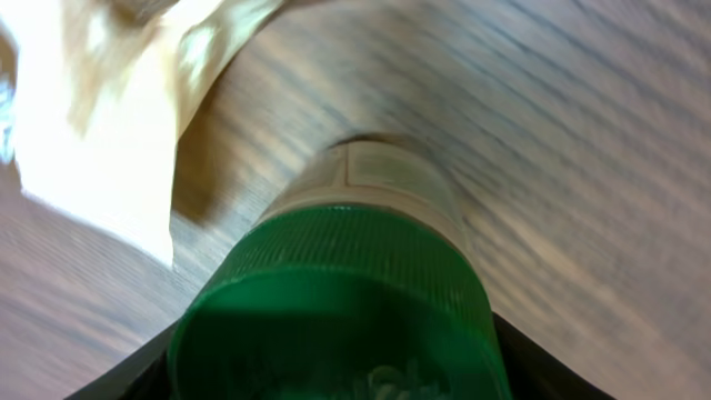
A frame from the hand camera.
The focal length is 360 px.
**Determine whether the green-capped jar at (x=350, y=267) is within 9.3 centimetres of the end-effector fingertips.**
Yes.

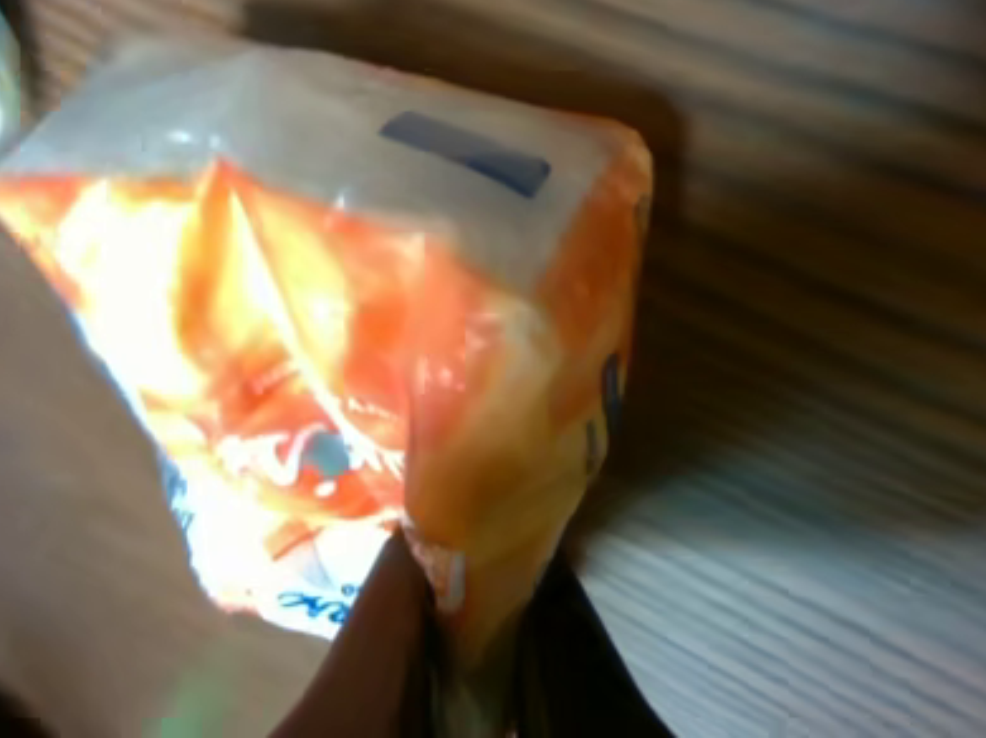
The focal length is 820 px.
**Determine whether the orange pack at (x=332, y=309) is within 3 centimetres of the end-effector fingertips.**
No.

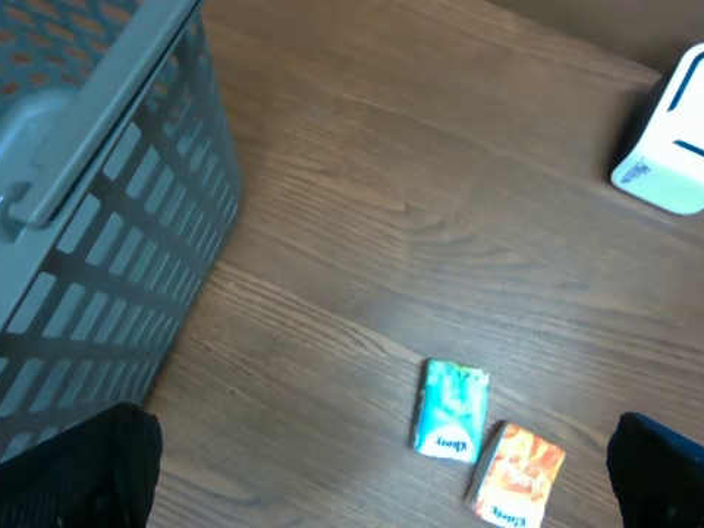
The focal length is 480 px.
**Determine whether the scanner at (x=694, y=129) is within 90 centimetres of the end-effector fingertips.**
Yes.

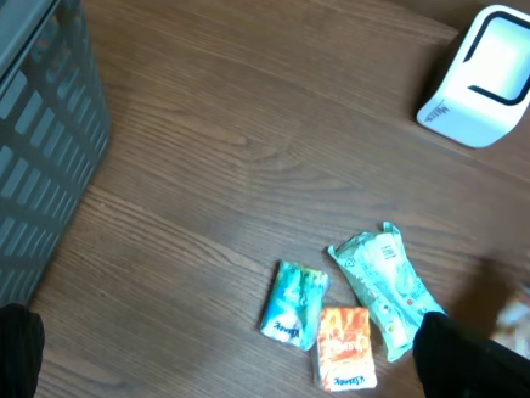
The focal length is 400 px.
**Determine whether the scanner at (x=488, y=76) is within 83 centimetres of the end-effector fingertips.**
Yes.

